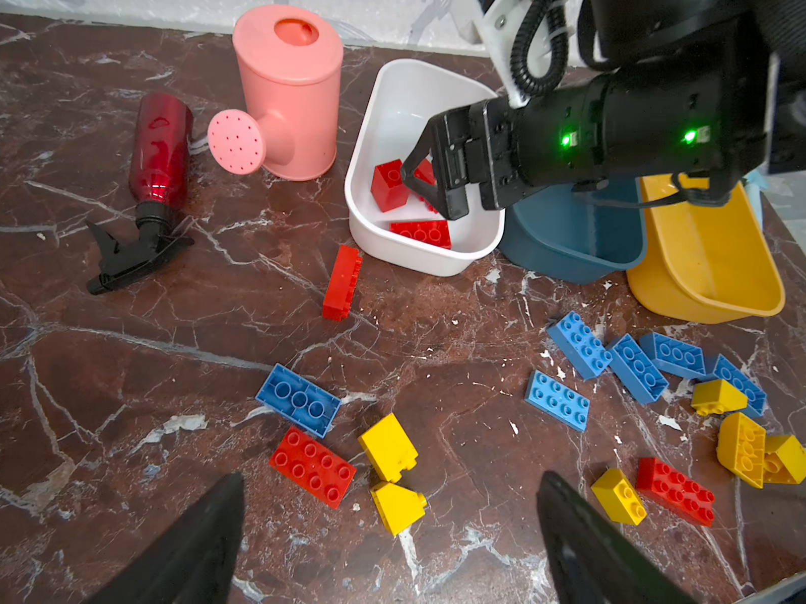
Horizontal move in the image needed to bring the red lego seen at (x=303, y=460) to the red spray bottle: left.
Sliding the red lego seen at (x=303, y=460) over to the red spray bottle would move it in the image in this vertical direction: up.
